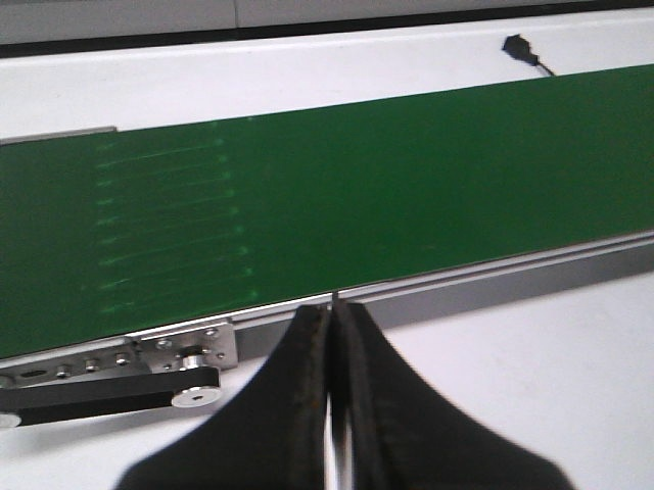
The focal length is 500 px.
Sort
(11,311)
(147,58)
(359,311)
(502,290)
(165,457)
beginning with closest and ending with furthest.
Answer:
(165,457)
(359,311)
(11,311)
(502,290)
(147,58)

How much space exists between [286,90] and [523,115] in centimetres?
21.8

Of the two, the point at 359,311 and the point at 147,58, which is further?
the point at 147,58

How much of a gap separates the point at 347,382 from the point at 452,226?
0.237 m

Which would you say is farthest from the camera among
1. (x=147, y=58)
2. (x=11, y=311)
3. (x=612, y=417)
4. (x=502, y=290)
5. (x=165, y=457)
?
(x=147, y=58)

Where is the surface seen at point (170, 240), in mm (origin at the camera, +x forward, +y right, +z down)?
(294, -93, 11)

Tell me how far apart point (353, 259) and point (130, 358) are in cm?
13.2

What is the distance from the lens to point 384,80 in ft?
1.646

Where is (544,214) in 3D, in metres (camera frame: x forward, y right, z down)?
(0.326, 0.140, -0.005)

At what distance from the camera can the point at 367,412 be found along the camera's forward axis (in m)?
0.075

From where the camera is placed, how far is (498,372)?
33.7cm

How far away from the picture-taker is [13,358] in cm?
24.7

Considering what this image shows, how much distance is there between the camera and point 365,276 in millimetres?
290

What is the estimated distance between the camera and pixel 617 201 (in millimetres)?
337

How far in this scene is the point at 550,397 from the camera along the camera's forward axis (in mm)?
329

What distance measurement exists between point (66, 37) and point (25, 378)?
1.188 ft

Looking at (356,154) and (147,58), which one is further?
(147,58)

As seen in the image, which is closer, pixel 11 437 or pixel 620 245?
pixel 11 437

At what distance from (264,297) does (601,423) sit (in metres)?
0.231

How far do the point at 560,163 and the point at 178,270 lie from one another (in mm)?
267

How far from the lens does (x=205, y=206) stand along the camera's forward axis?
0.311m

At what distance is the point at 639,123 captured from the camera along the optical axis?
385 mm

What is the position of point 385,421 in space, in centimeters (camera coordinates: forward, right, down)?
(7.0, 0.8, 2.8)
